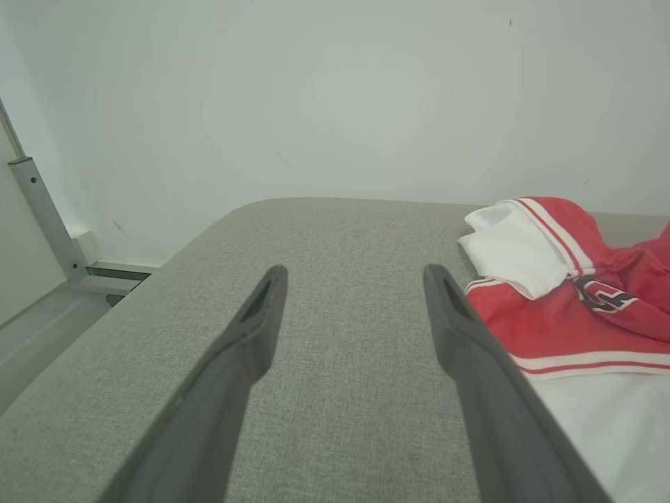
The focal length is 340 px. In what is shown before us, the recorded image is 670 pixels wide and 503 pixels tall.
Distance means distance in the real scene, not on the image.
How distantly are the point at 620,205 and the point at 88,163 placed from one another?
112.8cm

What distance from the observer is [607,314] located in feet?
0.780

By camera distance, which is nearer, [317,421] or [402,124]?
[317,421]

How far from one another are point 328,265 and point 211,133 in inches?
19.79

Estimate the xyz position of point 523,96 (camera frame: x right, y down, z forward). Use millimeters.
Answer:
(319, -263, 561)

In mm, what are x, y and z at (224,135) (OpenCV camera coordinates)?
(-223, -235, 705)

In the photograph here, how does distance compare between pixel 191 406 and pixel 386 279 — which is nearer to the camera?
pixel 191 406

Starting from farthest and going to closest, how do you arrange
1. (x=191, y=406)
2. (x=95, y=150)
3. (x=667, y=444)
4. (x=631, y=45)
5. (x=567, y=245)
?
(x=95, y=150) → (x=631, y=45) → (x=567, y=245) → (x=667, y=444) → (x=191, y=406)

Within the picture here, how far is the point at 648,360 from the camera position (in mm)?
206

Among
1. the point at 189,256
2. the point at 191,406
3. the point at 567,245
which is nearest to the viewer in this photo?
the point at 191,406

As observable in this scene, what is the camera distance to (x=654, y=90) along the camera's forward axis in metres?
0.513

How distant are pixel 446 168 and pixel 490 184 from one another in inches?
3.52

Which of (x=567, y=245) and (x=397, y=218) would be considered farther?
(x=397, y=218)

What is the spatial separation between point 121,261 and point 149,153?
0.334m

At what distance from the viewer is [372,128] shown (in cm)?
64.0

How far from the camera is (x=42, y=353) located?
79.1cm

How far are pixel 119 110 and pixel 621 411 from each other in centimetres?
91.6

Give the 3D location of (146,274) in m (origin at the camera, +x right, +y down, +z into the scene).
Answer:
(-0.488, 0.061, 0.897)

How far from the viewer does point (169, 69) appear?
67.2 cm

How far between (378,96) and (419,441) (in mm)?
572

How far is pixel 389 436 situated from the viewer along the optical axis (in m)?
0.201

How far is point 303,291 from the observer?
318 mm

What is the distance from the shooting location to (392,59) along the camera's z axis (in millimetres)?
583
